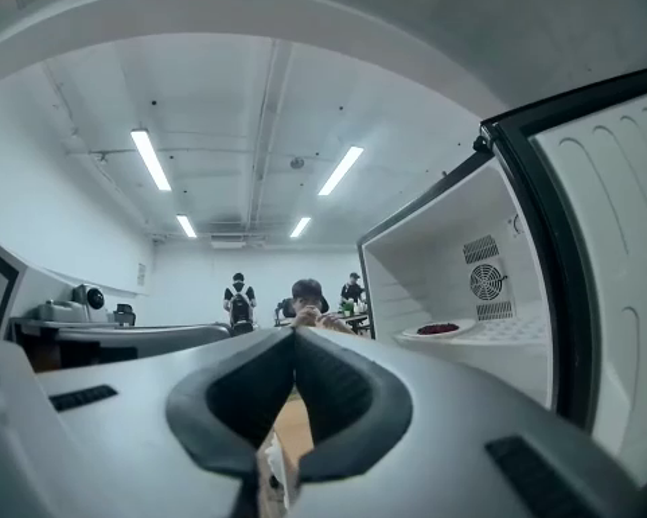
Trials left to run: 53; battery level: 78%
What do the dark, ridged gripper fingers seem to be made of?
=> They seem to be made of a soft rubber or flexible plastic.
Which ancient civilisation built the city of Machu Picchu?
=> Machu Picchu was built by the Inca civilisation.
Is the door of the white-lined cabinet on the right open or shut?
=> open
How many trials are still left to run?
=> 53 trials
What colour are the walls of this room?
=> white
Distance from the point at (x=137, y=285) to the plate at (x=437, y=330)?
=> 5.67 meters
